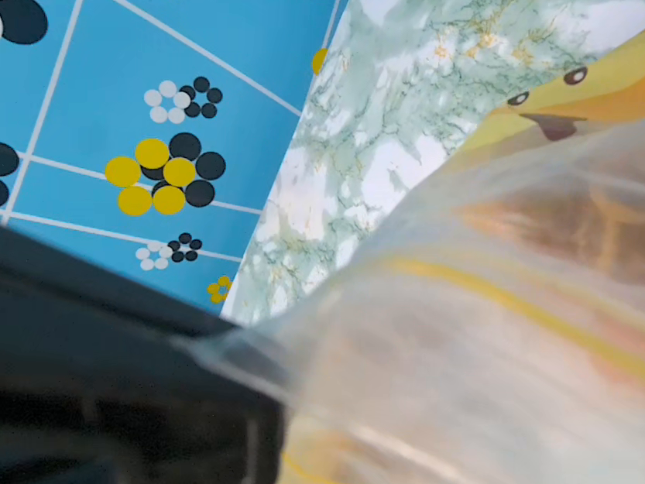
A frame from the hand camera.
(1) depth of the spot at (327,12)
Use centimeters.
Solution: The spot at (327,12) is at a depth of 50.2 cm.
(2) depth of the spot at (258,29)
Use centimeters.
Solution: The spot at (258,29) is at a depth of 49.0 cm.
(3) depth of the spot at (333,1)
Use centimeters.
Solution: The spot at (333,1) is at a depth of 49.9 cm.
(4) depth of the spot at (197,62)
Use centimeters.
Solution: The spot at (197,62) is at a depth of 48.7 cm.
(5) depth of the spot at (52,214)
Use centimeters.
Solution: The spot at (52,214) is at a depth of 50.9 cm.
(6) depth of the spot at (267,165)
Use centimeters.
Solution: The spot at (267,165) is at a depth of 55.1 cm.
